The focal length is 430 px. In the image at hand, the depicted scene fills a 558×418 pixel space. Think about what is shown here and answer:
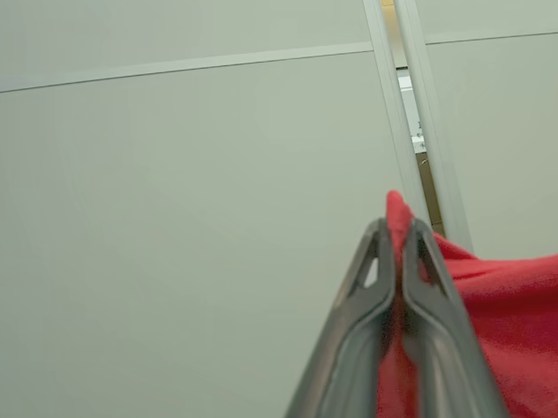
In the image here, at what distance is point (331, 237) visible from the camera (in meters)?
0.63

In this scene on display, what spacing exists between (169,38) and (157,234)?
31.0cm

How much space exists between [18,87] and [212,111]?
29.0cm

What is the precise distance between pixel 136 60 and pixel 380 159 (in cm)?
40.5

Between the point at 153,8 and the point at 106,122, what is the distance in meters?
0.20

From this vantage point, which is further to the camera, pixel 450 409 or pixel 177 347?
pixel 177 347

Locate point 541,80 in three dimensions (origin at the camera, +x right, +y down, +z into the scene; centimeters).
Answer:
(43.5, -21.8, 64.0)

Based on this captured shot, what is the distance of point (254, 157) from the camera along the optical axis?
2.199ft

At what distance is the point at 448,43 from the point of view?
0.67 metres

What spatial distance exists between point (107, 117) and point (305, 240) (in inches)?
13.72

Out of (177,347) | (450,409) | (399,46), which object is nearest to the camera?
(450,409)

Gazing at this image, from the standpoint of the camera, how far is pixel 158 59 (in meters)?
0.72

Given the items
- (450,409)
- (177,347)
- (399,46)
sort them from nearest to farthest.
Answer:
(450,409) → (177,347) → (399,46)

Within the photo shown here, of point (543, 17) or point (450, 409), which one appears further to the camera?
point (543, 17)

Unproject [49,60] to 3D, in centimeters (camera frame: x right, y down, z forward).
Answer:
(-33.9, -22.7, 74.1)

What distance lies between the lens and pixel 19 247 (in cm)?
68.5

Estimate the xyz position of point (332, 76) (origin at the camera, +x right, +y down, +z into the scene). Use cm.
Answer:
(8.7, -21.2, 68.4)

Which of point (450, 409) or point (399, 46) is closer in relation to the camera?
point (450, 409)

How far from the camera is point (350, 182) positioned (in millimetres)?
646

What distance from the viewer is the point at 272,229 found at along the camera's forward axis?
0.65m

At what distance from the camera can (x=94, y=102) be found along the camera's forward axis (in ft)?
2.35

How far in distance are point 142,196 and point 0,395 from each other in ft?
1.04

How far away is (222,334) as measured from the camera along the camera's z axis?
0.63m
